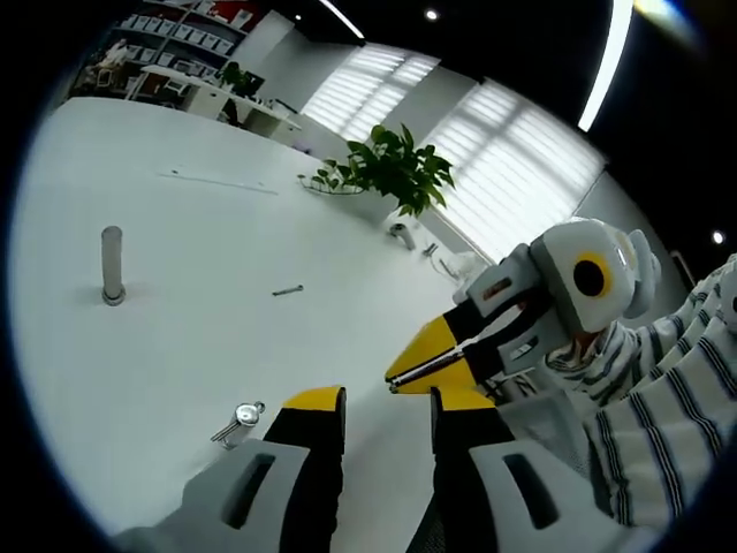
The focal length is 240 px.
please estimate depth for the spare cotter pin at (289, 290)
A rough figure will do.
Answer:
11 in.
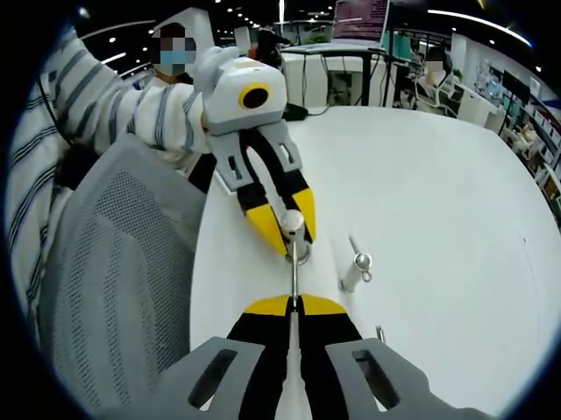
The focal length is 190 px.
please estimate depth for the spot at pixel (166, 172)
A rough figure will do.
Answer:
8 in.
